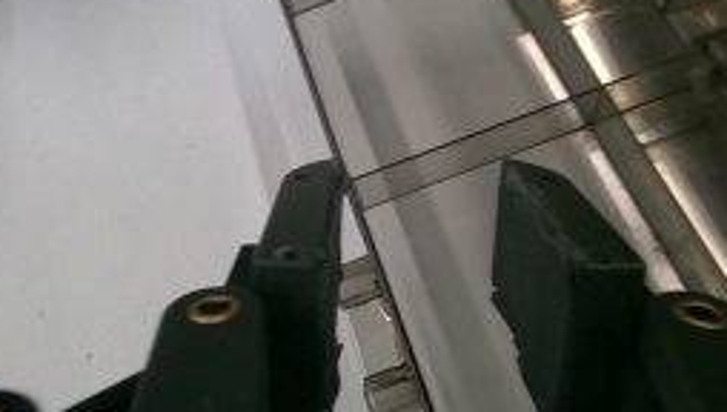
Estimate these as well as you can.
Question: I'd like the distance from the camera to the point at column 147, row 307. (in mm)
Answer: 189 mm

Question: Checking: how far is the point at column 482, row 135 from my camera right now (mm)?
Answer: 205 mm

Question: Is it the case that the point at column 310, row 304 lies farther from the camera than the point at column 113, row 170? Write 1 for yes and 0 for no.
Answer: 0

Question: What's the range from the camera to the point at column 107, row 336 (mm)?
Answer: 186 mm

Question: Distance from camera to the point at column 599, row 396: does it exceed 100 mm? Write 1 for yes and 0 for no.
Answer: 0

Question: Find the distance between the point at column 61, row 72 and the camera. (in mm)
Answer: 230 mm

